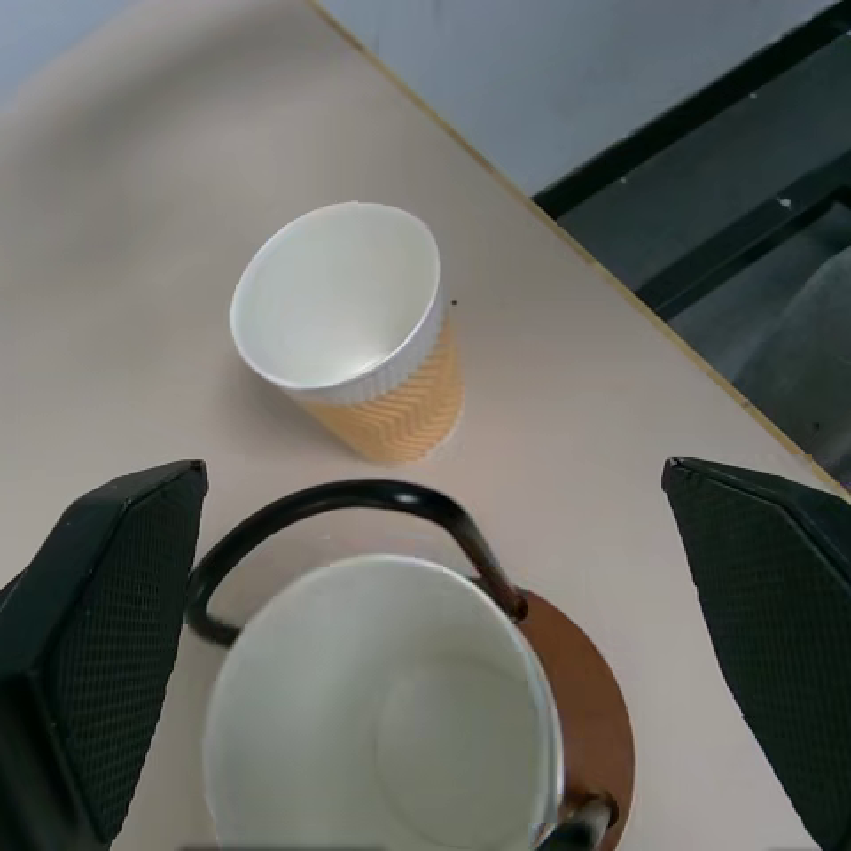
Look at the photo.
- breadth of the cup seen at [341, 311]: 7 cm
